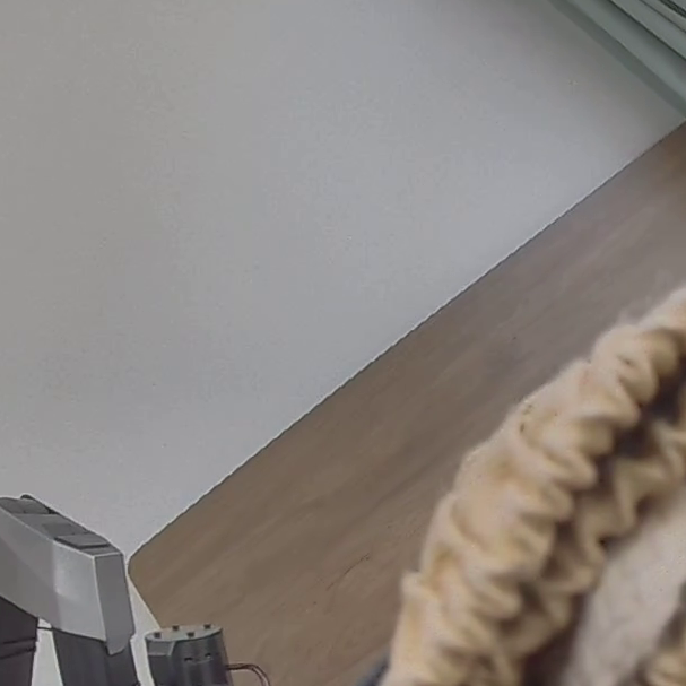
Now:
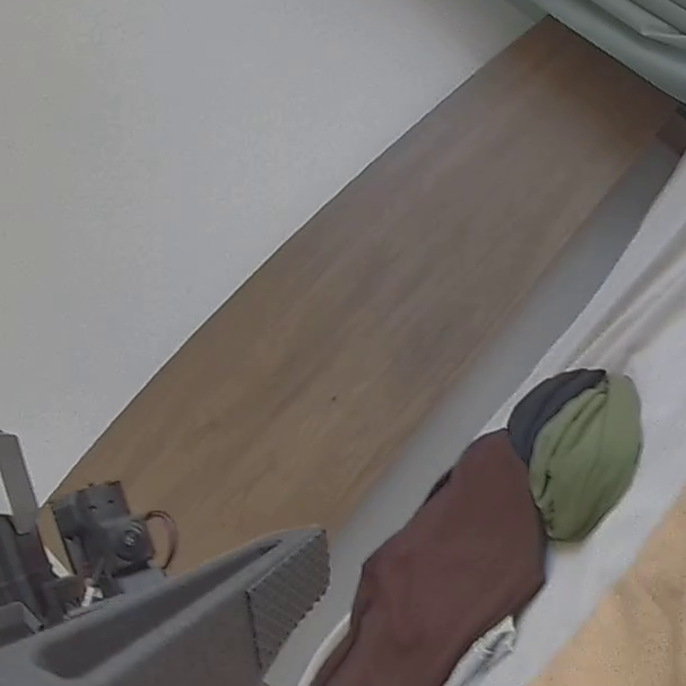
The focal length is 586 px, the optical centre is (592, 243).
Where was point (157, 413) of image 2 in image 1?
[266, 482]
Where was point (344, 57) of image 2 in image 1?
[488, 141]
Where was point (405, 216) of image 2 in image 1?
[536, 314]
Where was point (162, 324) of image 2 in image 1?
[282, 394]
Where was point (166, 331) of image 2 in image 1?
[286, 401]
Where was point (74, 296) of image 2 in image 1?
[199, 353]
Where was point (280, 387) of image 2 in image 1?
[391, 475]
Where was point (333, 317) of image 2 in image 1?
[453, 411]
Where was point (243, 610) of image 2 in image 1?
on the gripper
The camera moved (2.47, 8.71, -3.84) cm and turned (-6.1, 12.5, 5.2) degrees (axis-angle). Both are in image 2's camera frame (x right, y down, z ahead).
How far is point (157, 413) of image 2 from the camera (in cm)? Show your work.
Match in image 1: (266, 482)
Lens distortion: too large to triangulate
Depth by eye ~ 79.9 cm
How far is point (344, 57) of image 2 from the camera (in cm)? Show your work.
Match in image 1: (488, 141)
Lens distortion: too large to triangulate
Depth by eye ~ 118.1 cm
